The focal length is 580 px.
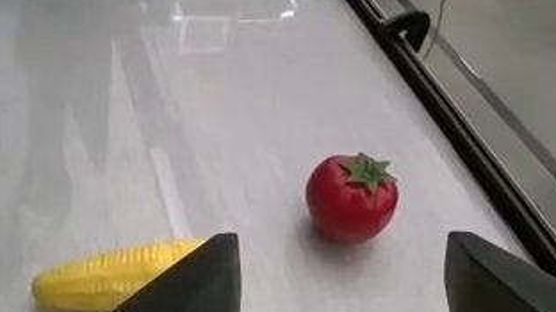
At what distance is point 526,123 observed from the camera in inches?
92.71

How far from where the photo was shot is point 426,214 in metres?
0.52

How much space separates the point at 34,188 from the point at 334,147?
0.27 metres

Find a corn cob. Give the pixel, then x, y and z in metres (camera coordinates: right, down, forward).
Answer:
(114, 275), at (-0.100, 0.073, 0.356)

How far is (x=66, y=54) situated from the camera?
0.57m

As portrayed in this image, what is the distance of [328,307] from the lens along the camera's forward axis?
42.5 cm

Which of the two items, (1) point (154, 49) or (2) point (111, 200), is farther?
(1) point (154, 49)

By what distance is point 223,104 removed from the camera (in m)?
0.57

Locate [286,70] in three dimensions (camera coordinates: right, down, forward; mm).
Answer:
(9, -95, 644)

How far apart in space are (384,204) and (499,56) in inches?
100.90

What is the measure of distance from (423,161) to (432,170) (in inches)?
0.51

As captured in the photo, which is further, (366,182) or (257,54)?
(257,54)

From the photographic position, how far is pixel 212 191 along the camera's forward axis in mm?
485

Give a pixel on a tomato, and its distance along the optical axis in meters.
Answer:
[353, 195], 0.429 meters

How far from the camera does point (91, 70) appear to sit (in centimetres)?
56.6

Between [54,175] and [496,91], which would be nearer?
[54,175]

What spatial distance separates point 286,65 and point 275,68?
17 millimetres

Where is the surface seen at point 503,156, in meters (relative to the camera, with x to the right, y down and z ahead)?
(0.848, 0.000, 2.158)

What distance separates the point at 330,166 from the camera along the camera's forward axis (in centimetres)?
44.7
